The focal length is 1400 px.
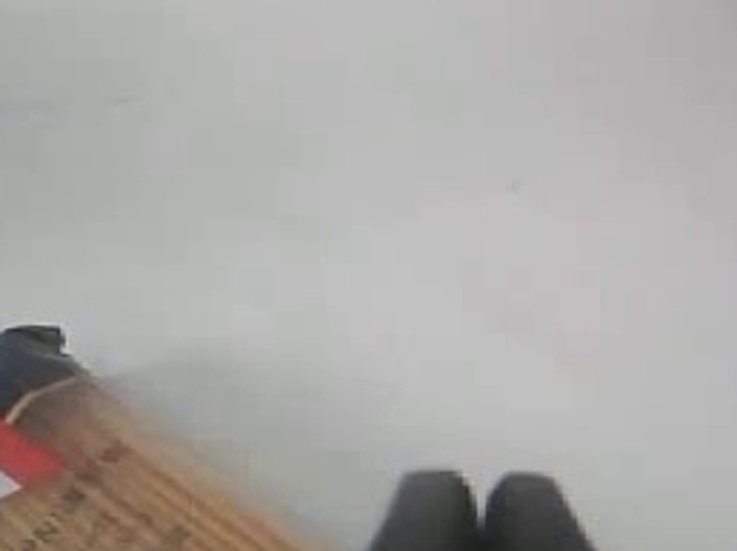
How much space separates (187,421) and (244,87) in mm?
170

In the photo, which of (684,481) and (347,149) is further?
(347,149)

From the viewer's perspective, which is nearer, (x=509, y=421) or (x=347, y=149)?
(x=509, y=421)

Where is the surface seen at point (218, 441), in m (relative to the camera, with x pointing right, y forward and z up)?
(-0.038, 0.368, -0.042)

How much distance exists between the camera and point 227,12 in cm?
55.2

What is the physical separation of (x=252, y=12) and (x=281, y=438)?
235 mm

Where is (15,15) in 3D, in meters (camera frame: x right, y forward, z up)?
(-0.136, 0.554, 0.101)

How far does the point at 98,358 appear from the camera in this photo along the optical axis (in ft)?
1.298

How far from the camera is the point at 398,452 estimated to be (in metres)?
0.362

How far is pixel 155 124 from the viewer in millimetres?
490

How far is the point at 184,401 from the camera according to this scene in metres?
0.380

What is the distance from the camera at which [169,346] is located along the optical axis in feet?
1.305

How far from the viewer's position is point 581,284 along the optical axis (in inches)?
16.26

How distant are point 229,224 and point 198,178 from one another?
0.093 feet

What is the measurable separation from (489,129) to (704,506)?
17.8 cm

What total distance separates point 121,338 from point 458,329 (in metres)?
0.094

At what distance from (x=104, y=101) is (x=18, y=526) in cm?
21.7

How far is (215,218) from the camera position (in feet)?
1.461

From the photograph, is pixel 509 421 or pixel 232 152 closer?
pixel 509 421

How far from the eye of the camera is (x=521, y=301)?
0.408m

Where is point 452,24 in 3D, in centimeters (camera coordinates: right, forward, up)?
(3.3, 54.2, 9.8)
